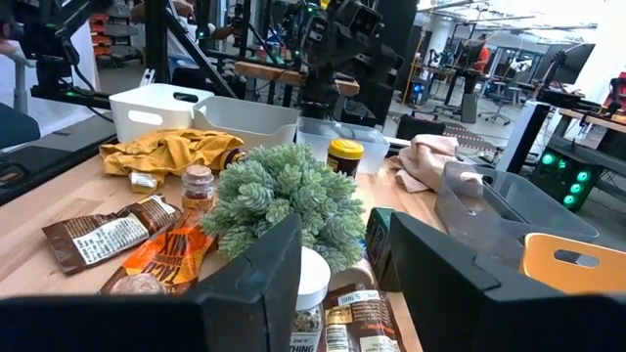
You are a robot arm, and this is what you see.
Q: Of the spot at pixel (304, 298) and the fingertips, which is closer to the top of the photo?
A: The fingertips.
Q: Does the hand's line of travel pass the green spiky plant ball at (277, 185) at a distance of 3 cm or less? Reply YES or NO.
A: NO.
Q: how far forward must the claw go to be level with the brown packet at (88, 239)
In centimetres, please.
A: Around 18.8 cm.
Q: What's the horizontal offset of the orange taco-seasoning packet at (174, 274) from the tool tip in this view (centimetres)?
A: Left 14.1 cm.
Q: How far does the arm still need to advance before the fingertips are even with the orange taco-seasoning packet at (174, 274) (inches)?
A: Around 6.2 in.
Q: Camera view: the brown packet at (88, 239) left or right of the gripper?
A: Left.
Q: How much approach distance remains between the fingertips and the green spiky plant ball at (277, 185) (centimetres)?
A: Around 14.9 cm.
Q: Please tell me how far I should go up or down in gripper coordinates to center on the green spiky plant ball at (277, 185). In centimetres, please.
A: Down 4.4 cm.
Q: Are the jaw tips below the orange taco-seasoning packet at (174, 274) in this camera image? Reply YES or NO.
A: NO.
